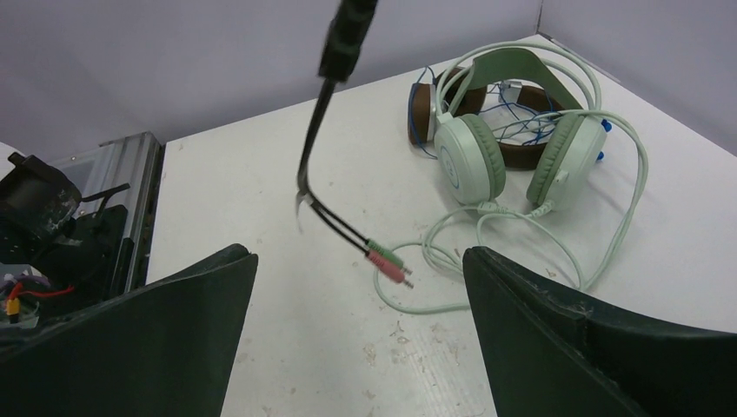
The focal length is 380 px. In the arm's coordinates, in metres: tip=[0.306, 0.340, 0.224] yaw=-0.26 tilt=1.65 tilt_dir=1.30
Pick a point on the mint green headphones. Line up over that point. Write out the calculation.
Mint green headphones: pixel (485, 156)
Spot straight below the gripper: below the image
Offset right in the image ≈ 0.105 m
Offset up in the image ≈ 0.208 m
Image right, in the arm's axes = (cos(yaw), sin(yaw)) = (cos(-0.26), sin(-0.26)) = (0.966, -0.257)
Image up, in the arm's axes = (-sin(yaw), cos(yaw)) = (0.257, 0.966)
Move = offset right × image right + offset up × image up = 0.105 × (0.966, -0.257) + 0.208 × (0.257, 0.966) = (0.155, 0.174) m
Target = tip + move = (0.306, 0.340) + (0.155, 0.174) = (0.461, 0.514) m
Length of the move = √(0.155² + 0.174²) = 0.233 m
Lined up to begin with (within 0.02 m)? 0.233 ≥ 0.02, so no
